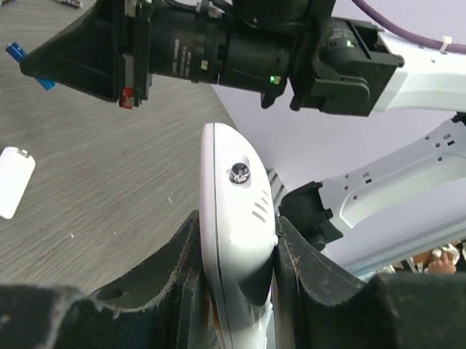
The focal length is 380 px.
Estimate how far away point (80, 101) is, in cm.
41.6
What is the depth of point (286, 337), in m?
0.086
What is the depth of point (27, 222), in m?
0.298
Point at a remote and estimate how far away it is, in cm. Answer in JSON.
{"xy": [237, 231], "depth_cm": 8.7}
